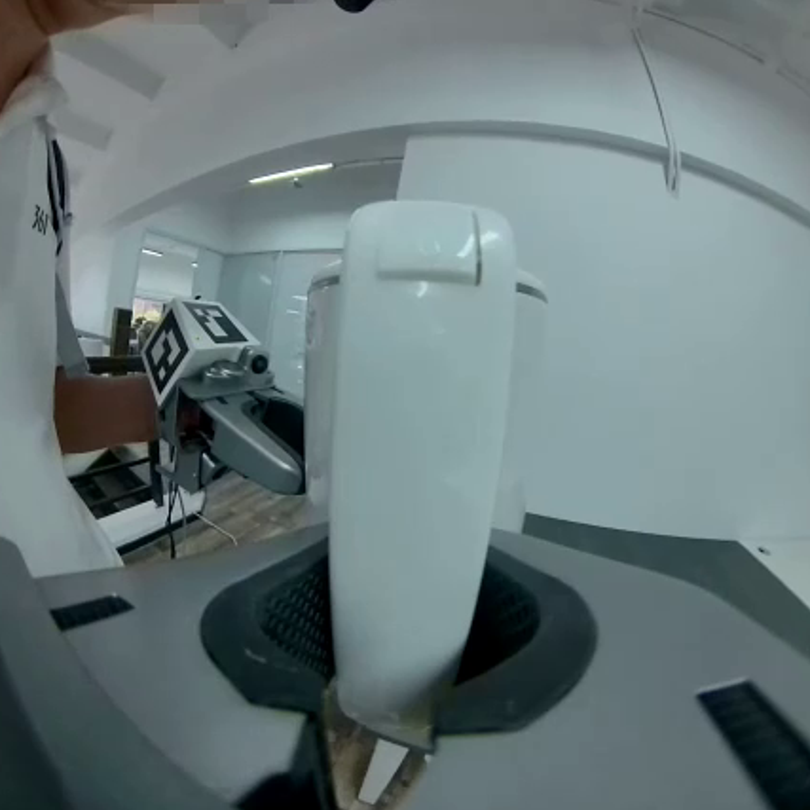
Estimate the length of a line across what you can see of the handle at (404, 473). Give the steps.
Physical size ≈ 3.9 cm
Edge pixels: (331, 470), (498, 478)
Size in the image = √((498 - 331)² + (478 - 470)²) = 167 px
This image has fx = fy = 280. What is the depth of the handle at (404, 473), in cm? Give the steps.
Distance = focal length × physical size / size in the image = 280 × 3.9 / 167 = 6.5 cm
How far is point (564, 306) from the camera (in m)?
0.845
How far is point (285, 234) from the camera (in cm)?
332.4
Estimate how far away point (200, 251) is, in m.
3.527
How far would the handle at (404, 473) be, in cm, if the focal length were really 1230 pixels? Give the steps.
Distance = focal length × physical size / size in the image = 1230 × 3.9 / 167 = 28.7 cm
